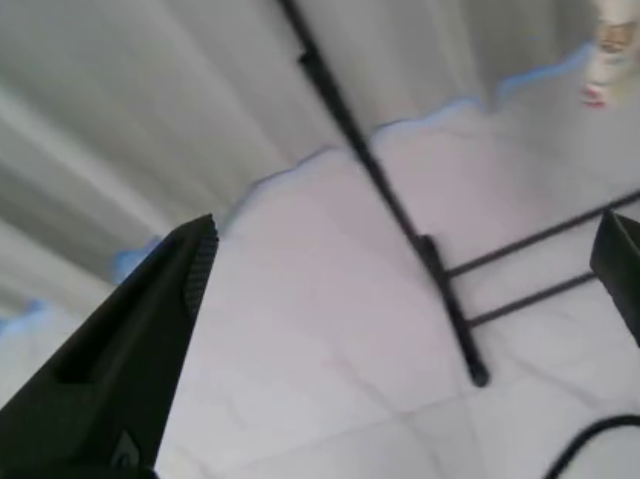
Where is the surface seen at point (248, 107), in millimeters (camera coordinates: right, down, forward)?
(-196, -369, 1420)

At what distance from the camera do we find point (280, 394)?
3.978ft

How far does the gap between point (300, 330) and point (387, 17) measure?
0.84 meters

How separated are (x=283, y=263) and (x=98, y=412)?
1.29m

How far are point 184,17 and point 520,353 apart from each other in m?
1.07

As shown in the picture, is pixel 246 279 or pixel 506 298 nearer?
pixel 506 298

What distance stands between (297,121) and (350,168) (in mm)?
212

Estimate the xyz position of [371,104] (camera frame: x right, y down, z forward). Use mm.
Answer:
(160, -407, 1497)

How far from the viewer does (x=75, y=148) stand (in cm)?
118.3

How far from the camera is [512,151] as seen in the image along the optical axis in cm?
131.0

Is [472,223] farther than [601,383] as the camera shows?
Yes

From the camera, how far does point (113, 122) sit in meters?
1.27

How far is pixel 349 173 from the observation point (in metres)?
1.51

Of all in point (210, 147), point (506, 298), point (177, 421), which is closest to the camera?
point (506, 298)

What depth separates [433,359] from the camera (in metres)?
1.10

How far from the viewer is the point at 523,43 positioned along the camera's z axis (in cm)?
141.6

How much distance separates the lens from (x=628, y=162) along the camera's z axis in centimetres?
114.1

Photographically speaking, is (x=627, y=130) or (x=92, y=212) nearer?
(x=627, y=130)

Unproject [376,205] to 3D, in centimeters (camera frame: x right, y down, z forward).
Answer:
(16.4, -9.6, 140.6)

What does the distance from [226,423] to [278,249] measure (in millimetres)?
492

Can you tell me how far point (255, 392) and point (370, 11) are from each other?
1.00 m

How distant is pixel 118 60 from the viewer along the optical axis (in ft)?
3.98

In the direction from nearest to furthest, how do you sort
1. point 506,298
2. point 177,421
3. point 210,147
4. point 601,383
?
point 601,383 → point 506,298 → point 177,421 → point 210,147
